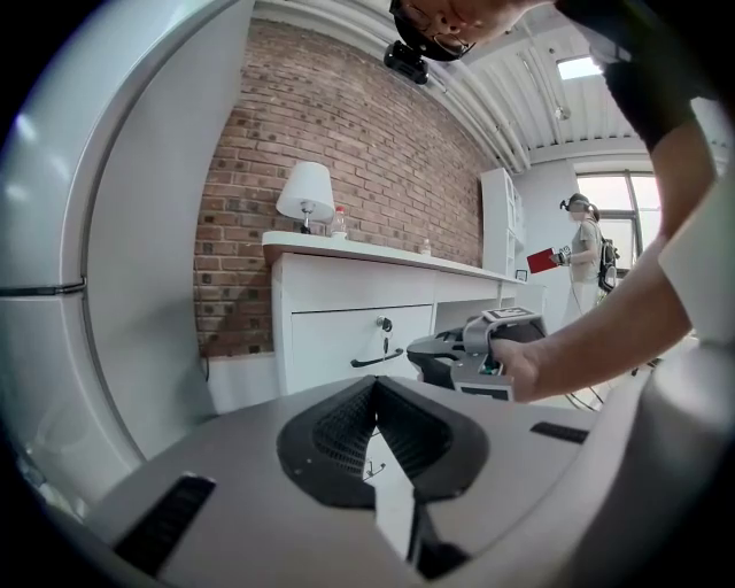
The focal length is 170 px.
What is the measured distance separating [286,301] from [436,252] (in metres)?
1.201

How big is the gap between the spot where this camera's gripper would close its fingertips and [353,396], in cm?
3.2

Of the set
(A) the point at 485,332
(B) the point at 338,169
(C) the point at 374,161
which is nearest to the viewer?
(A) the point at 485,332

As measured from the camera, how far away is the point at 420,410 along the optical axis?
0.067 m

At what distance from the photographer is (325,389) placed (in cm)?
8.9

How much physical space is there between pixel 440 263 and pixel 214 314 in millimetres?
779

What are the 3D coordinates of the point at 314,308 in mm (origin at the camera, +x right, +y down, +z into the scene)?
(-75, 23, 231)

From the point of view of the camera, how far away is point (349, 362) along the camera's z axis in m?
0.273

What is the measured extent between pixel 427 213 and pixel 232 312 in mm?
1254

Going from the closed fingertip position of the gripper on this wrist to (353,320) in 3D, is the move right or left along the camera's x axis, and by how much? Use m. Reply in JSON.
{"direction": "left", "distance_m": 0.032}

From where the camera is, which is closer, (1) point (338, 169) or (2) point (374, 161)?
(1) point (338, 169)

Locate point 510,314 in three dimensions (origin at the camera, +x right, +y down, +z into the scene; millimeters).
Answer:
(175, 28, 179)

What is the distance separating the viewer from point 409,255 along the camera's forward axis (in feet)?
0.777

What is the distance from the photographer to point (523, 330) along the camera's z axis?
163 mm

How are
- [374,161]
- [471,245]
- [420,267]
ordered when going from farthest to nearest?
[471,245]
[374,161]
[420,267]

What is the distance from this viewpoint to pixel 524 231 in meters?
1.741

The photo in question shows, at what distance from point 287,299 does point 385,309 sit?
0.161 meters

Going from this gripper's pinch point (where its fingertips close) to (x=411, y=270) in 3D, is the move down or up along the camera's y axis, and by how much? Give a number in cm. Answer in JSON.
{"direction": "up", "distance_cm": 9.4}

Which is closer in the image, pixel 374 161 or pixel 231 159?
pixel 231 159

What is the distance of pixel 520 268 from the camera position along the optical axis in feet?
6.204

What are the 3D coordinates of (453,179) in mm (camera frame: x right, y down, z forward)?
(723, -962, 1251)

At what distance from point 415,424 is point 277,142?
3.202ft

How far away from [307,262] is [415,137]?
1.385m

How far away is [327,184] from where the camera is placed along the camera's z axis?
54.6cm

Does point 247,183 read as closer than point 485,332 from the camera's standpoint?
No

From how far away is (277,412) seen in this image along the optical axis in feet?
0.205

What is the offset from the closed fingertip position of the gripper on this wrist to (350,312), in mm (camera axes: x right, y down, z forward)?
(-35, -21, 153)
